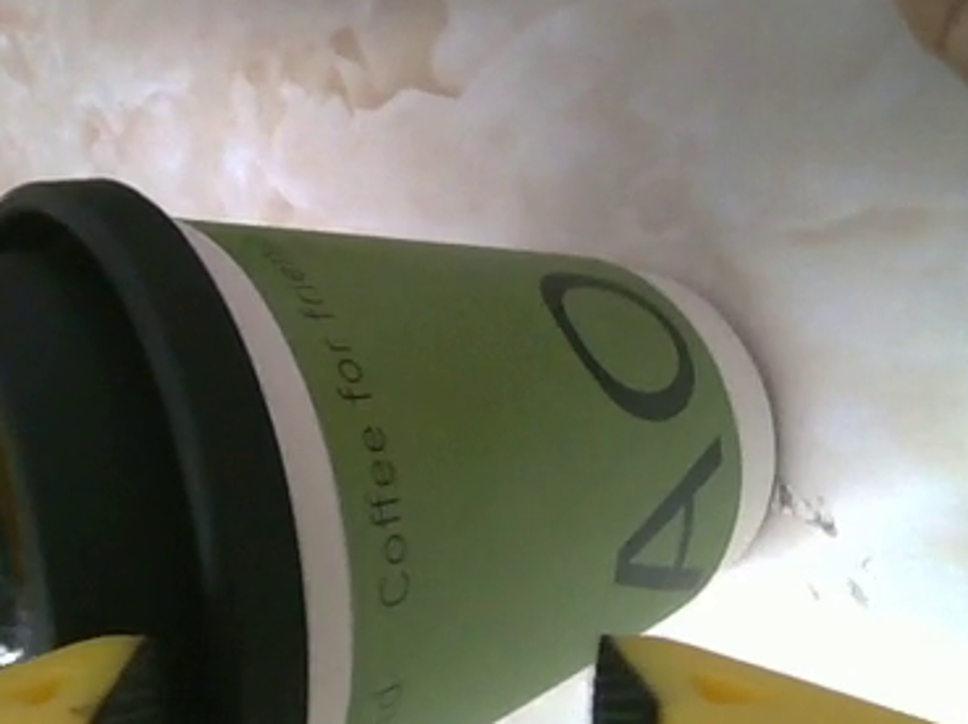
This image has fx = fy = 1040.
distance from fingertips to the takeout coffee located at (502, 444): 3.7 centimeters.
